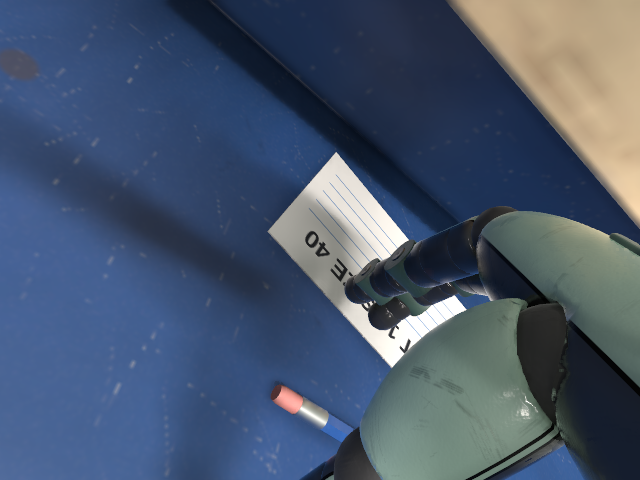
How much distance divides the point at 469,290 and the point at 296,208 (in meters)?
0.095

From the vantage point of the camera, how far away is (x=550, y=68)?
12.3 centimetres

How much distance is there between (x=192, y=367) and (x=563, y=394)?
4.96 inches

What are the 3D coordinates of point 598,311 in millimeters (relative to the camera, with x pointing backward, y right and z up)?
(-66, 38, -10)

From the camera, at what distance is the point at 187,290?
17.3 centimetres

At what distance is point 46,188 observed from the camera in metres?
0.154

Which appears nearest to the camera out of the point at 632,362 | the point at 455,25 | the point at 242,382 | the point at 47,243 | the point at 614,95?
the point at 632,362

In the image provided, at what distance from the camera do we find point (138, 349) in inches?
6.04

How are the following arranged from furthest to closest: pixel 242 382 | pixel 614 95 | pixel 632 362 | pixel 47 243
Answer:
pixel 242 382, pixel 47 243, pixel 614 95, pixel 632 362

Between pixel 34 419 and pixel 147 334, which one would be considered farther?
pixel 147 334

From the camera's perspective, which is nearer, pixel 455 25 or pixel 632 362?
pixel 632 362

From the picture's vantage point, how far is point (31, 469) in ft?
0.407

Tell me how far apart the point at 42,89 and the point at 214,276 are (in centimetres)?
8.7

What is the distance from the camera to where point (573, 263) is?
0.257ft

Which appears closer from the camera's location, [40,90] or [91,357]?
[91,357]

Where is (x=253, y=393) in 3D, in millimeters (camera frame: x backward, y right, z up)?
(-175, -24, -55)

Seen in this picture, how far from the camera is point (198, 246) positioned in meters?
0.183

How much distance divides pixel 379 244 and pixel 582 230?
16.6 centimetres

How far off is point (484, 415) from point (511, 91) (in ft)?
0.712

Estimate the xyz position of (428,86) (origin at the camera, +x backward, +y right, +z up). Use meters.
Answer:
(-0.255, 0.057, 0.081)

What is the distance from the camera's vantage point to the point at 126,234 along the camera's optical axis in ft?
0.543

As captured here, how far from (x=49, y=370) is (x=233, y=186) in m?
0.100

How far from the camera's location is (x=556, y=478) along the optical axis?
0.941 feet
